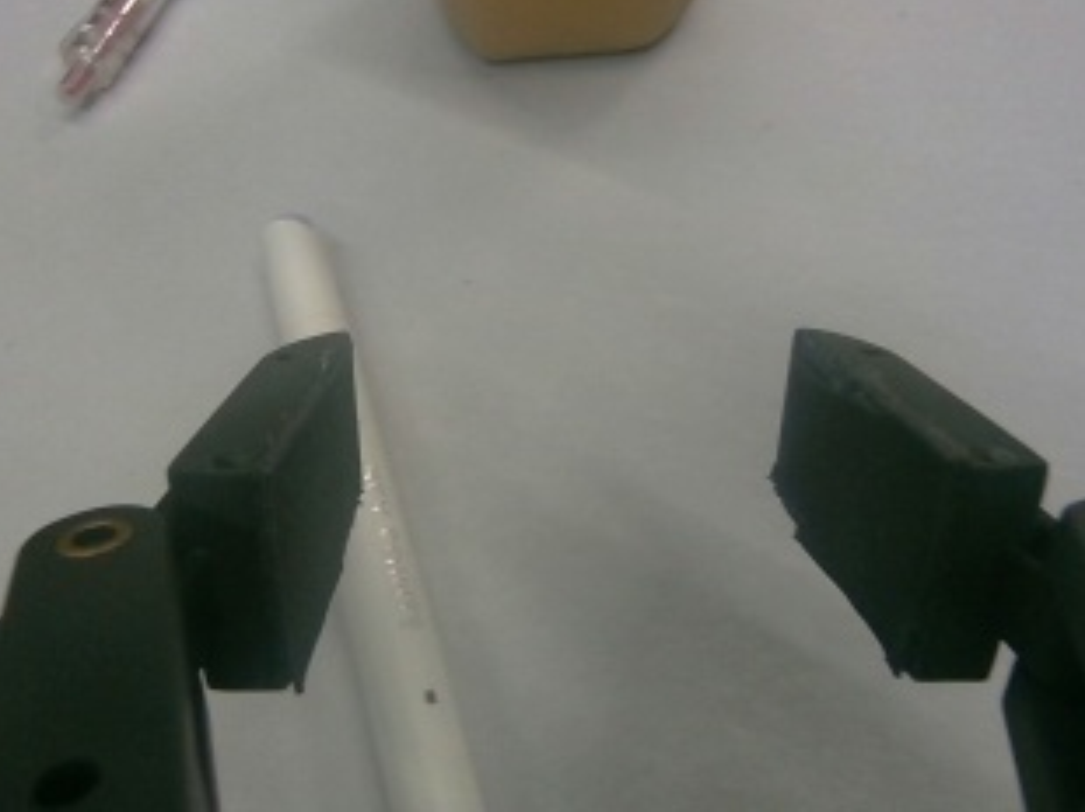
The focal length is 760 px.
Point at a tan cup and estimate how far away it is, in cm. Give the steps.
Location: (526, 15)
Opposite edges: (449, 15), (677, 15)
Size in pixels = 677 - 449 = 228 px
Actual size ≈ 5.5 cm
Distance from the camera = focal length × actual size / size in pixels = 760 × 5.5 / 228 = 18.3 cm
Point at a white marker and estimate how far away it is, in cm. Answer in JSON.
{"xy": [379, 603], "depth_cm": 11.7}
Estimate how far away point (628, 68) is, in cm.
19.1
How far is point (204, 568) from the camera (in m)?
0.069
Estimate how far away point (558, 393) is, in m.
0.143
